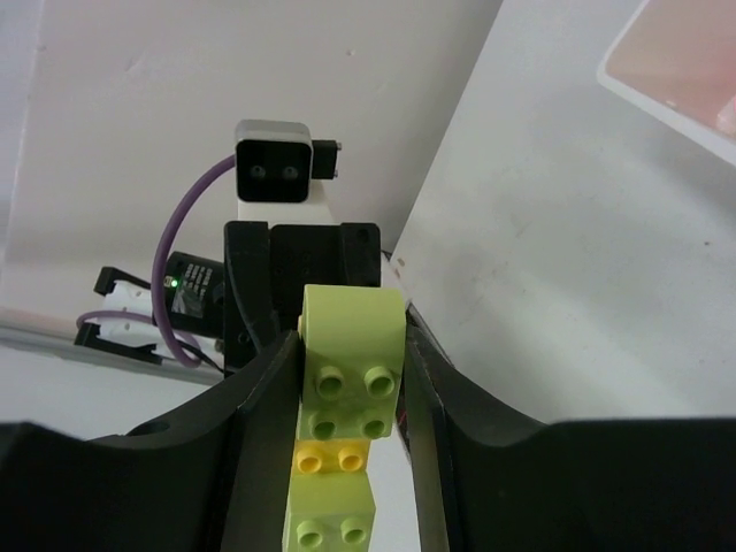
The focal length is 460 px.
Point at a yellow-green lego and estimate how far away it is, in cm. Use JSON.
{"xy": [353, 327], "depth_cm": 13.8}
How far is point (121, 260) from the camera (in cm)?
71.8
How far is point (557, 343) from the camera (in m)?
0.371
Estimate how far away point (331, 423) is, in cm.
14.8
